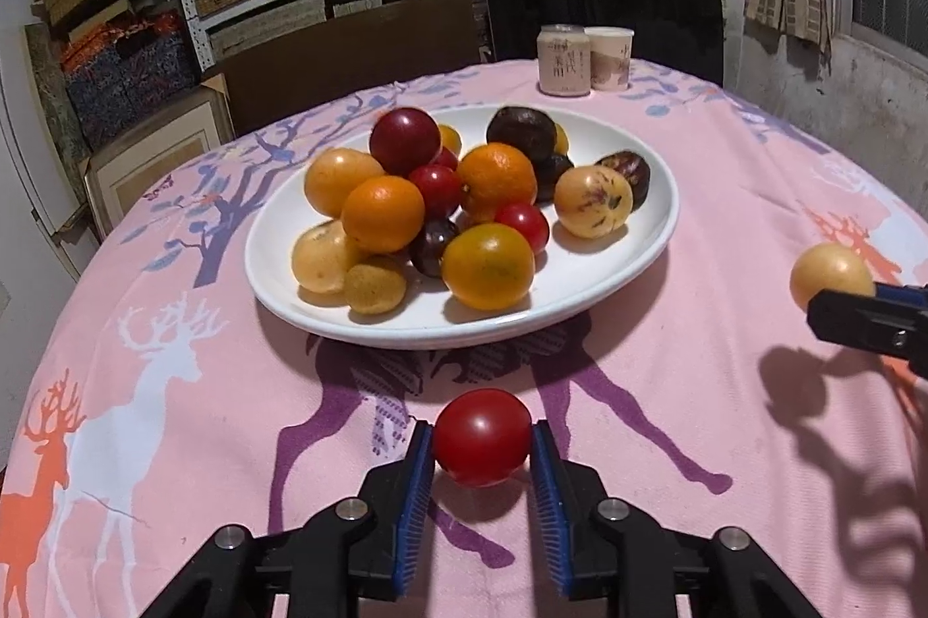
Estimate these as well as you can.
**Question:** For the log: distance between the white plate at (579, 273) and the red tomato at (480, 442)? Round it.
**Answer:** 0.11 m

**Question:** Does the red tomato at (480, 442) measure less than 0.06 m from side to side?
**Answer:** Yes

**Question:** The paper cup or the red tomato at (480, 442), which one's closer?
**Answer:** The red tomato

